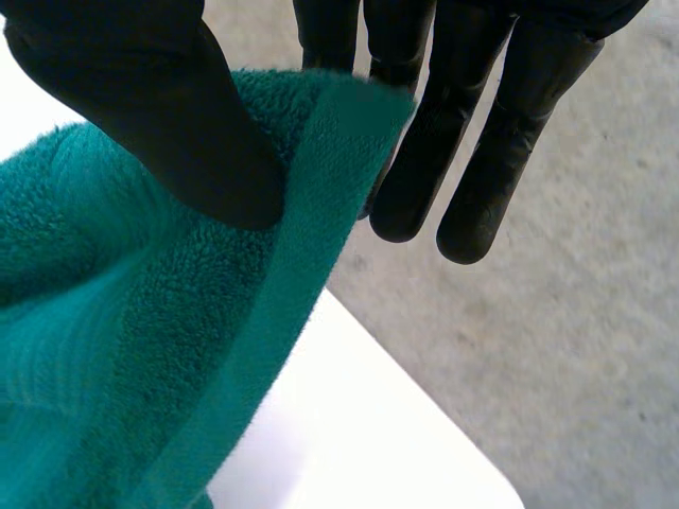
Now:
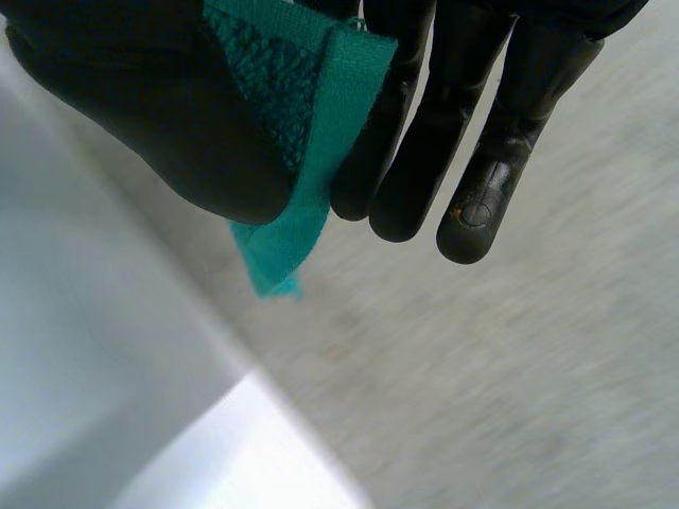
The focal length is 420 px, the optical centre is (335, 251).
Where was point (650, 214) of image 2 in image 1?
out of view
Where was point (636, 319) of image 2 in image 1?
out of view
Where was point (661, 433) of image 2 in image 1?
out of view
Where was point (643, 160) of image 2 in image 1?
out of view
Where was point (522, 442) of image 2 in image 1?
out of view
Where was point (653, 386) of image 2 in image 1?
out of view
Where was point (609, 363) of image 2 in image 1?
out of view
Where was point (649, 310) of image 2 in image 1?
out of view
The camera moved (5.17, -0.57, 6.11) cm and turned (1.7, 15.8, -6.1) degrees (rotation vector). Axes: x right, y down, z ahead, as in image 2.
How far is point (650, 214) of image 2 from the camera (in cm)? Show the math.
In image 1: out of view, so can't triangulate
Depth by eye ≈ 52.9 cm
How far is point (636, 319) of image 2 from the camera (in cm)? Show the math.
In image 1: out of view, so can't triangulate
Depth by eye ≈ 53.9 cm
